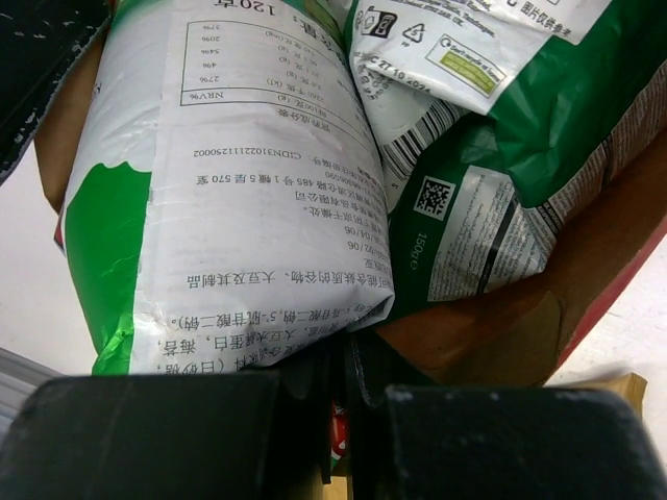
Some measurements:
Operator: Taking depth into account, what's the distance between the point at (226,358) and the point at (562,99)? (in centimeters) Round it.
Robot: about 10 cm
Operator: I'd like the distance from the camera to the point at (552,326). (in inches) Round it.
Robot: about 5 in
